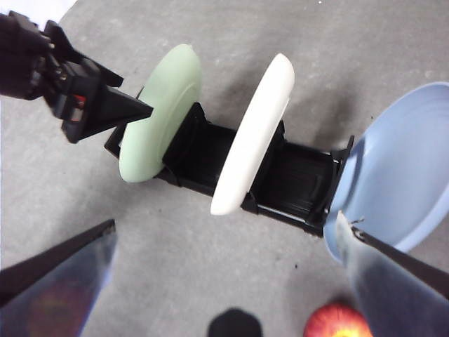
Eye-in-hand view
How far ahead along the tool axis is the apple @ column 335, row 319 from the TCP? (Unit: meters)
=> The apple @ column 335, row 319 is 0.116m ahead.
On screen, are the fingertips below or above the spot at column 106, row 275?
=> The fingertips appear above the spot at column 106, row 275 in the photo.
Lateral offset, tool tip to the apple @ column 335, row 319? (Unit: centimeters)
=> It comes to 10.2cm to the right.
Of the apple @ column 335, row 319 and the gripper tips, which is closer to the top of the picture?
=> The gripper tips are nearer the top of the picture than the apple @ column 335, row 319.
